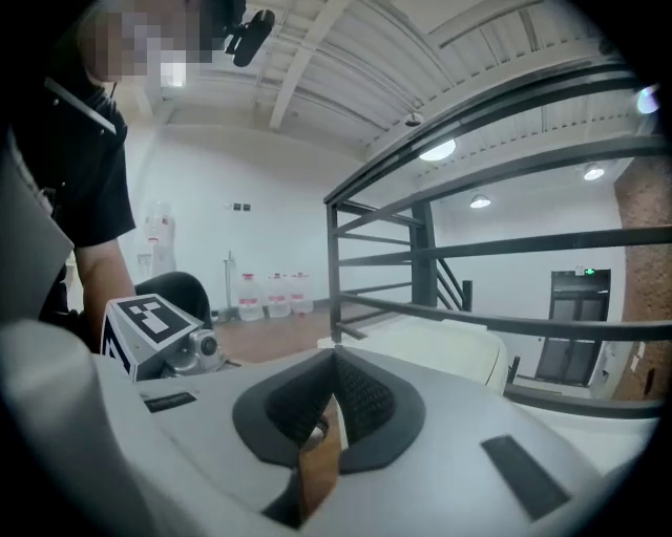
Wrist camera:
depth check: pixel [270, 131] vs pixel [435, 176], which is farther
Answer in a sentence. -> Of the pair pixel [270, 131] and pixel [435, 176], the one farther out is pixel [435, 176].
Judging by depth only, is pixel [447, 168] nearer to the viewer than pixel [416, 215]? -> no
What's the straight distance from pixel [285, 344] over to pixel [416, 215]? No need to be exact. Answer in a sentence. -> Pixel [285, 344] and pixel [416, 215] are 5 feet apart.
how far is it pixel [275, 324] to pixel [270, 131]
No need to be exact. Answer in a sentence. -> The direct distance between pixel [275, 324] and pixel [270, 131] works out to 9 feet.
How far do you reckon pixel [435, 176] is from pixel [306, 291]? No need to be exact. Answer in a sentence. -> The distance of pixel [435, 176] from pixel [306, 291] is about 14 feet.
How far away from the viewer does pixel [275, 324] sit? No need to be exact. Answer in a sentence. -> Looking through the camera, pixel [275, 324] is about 5 feet away.
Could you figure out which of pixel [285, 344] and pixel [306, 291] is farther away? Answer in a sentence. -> From the camera's viewpoint, the farther of pixel [285, 344] and pixel [306, 291] is pixel [306, 291].
